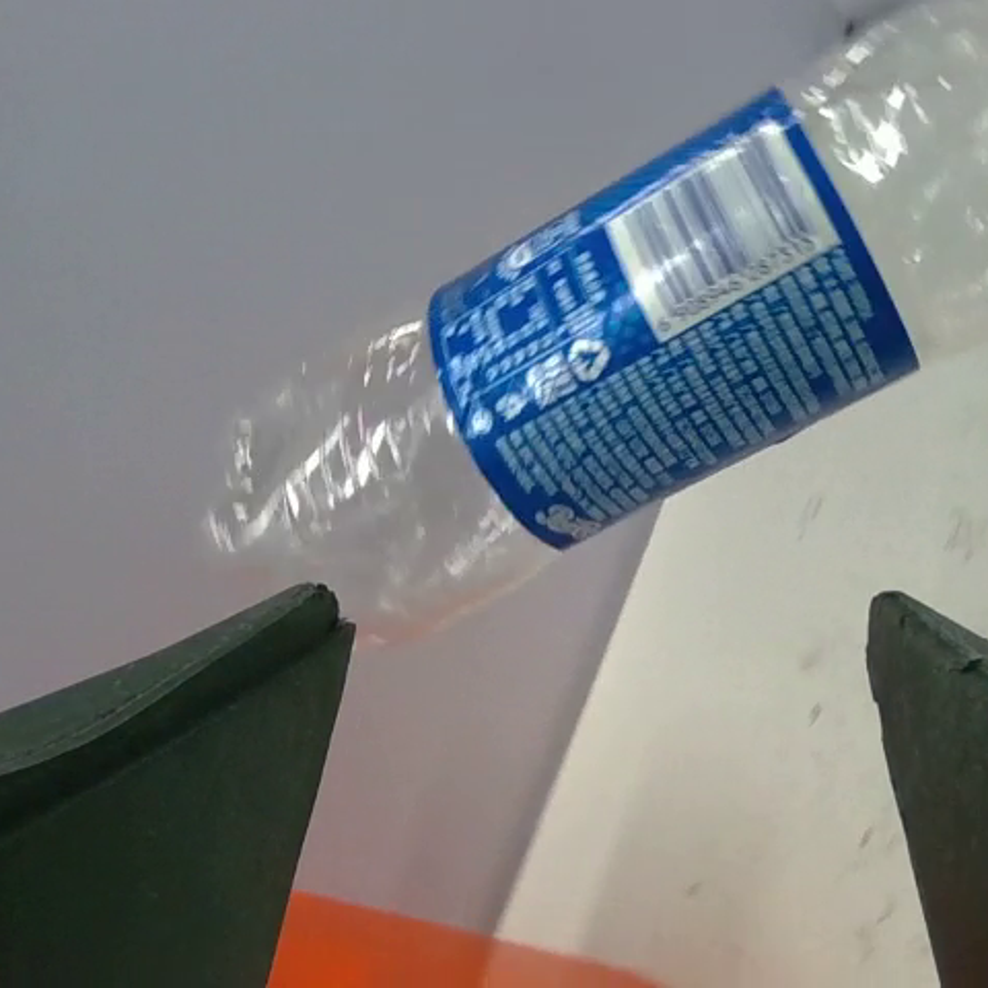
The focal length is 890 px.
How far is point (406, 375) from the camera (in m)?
0.160
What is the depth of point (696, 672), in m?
0.713
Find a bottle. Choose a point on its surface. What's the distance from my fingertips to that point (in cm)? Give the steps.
Where the fingertips would meet: at (600, 606), depth ≈ 14.9 cm
Bottle: at (923, 190), depth ≈ 14.3 cm
Ahead = object depth − fingertip depth = 14.3 − 14.9 = -0.6 cm
Right of the fingertips ≈ 5.2 cm
Down from the fingertips ≈ -6.8 cm
Distance = √(ahead² + right² + down²) = √((-0.6)² + 5.2² + (-6.8)²) = 8.6 cm
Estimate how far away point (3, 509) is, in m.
0.594
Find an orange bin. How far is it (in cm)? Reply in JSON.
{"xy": [348, 945], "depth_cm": 45.9}
